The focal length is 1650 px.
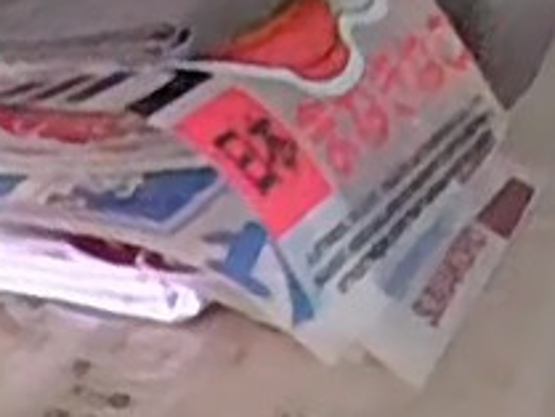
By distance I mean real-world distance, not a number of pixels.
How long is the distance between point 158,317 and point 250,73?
0.117 m

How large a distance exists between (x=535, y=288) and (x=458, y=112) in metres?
0.135

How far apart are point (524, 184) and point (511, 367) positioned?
0.184 meters

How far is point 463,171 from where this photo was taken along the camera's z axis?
0.854m

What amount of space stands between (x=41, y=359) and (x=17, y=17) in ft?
0.607

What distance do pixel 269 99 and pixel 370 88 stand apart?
0.086m

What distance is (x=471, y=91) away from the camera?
35.45 inches

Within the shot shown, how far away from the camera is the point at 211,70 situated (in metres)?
0.730

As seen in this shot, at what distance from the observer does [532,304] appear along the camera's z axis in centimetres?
76.2

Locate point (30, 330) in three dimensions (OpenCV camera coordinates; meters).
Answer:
(-0.109, 0.054, 0.730)

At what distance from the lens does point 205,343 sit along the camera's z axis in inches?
28.44

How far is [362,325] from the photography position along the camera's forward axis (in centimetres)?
69.3

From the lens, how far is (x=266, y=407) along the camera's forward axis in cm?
66.3

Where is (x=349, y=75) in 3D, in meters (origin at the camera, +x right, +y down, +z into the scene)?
(0.035, -0.064, 0.797)

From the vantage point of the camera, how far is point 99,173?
747mm

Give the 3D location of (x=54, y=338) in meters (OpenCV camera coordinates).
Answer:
(-0.098, 0.057, 0.722)

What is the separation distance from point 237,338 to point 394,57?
19.0 cm

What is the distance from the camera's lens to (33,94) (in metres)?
0.738
